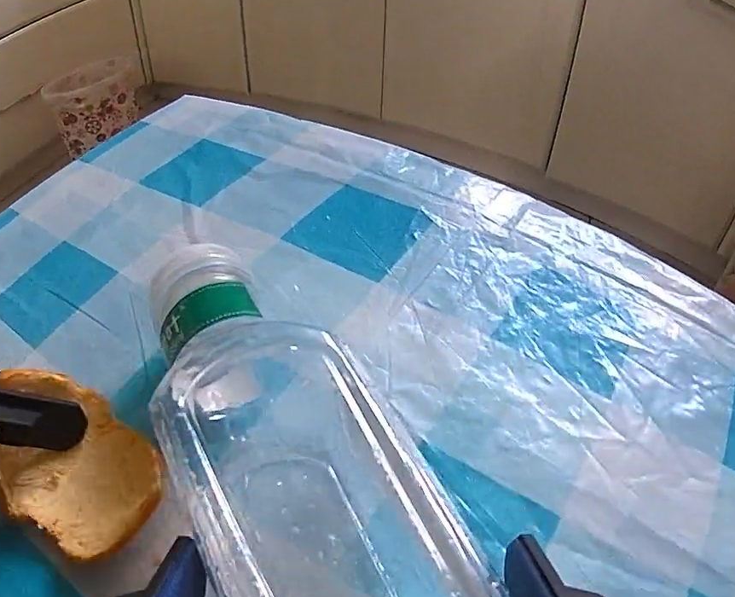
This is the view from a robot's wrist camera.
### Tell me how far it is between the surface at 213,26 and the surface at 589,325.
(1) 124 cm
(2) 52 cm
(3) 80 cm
1

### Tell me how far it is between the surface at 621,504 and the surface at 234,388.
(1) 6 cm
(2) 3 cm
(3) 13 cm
3

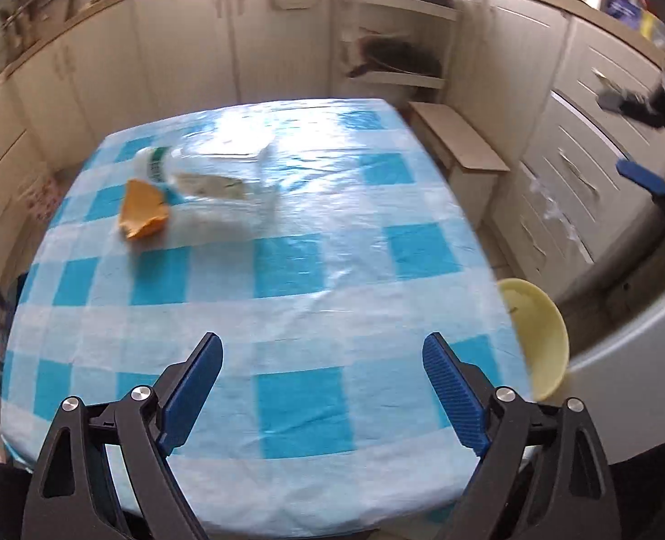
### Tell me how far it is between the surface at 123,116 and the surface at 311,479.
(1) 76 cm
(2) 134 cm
2

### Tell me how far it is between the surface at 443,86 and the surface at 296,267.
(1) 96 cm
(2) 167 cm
1

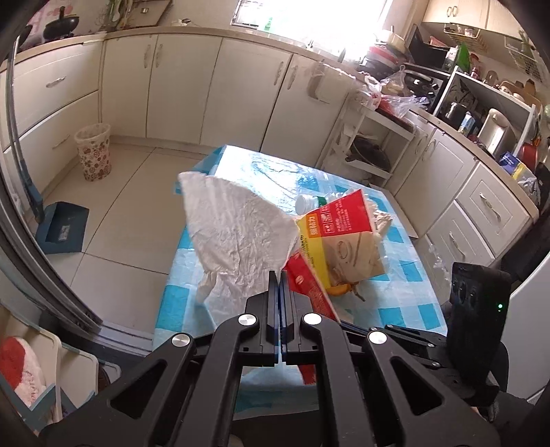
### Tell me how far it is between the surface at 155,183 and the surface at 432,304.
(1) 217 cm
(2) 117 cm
2

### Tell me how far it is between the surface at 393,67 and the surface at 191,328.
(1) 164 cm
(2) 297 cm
1

